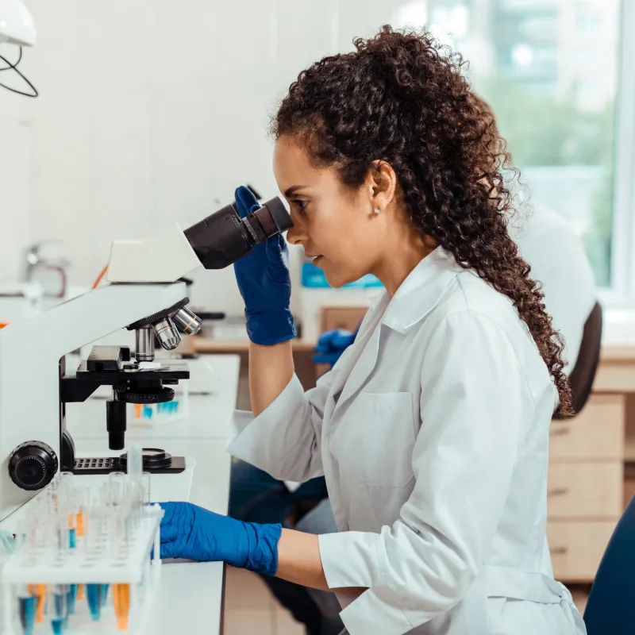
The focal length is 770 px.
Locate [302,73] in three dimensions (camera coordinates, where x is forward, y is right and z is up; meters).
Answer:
(1.12, -0.02, 0.36)

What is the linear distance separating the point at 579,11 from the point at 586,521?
217 cm

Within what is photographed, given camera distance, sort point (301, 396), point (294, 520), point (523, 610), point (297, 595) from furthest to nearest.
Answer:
point (294, 520), point (297, 595), point (301, 396), point (523, 610)

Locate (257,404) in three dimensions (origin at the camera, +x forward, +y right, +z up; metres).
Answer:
(1.36, -0.11, -0.15)

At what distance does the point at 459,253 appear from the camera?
1.10 metres

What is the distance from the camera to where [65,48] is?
123 inches

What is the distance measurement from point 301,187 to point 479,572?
57 centimetres

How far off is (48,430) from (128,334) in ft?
3.49

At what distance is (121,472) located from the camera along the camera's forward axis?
1182 millimetres

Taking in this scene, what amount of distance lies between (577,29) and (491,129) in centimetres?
256

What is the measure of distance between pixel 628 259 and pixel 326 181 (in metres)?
2.80

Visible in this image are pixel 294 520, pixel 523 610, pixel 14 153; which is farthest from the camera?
pixel 14 153

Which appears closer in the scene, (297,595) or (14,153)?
(297,595)

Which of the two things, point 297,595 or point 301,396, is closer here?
point 301,396

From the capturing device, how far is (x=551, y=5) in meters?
3.37

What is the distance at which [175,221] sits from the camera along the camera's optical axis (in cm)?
324

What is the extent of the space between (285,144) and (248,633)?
1.70 meters

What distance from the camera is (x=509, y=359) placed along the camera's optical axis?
965mm

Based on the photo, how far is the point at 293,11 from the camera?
318cm

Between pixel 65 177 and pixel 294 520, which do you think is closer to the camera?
pixel 294 520

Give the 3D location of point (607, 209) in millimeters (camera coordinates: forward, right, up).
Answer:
(3516, 1328, 496)

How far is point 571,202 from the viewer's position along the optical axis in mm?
3516

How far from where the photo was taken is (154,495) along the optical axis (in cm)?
113
